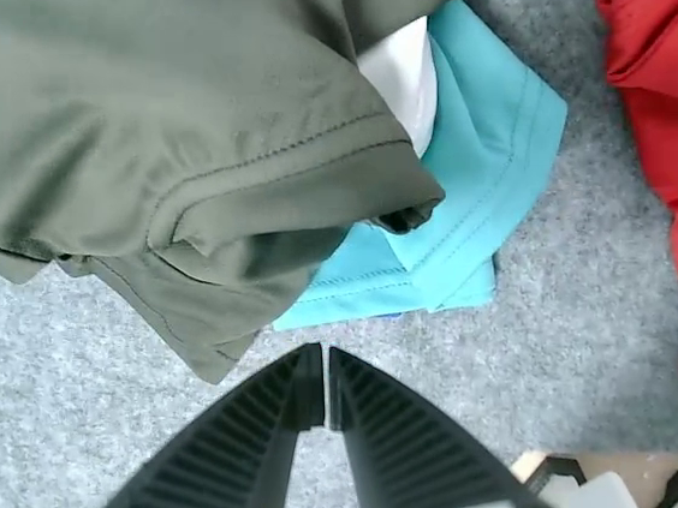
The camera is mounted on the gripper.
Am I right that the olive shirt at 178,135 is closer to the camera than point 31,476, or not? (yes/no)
yes
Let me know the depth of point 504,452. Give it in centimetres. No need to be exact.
23 cm
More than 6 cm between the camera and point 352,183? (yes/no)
yes
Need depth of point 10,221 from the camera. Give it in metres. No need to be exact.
0.18 m
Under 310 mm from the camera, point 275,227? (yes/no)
yes
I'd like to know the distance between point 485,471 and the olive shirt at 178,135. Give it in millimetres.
108 mm
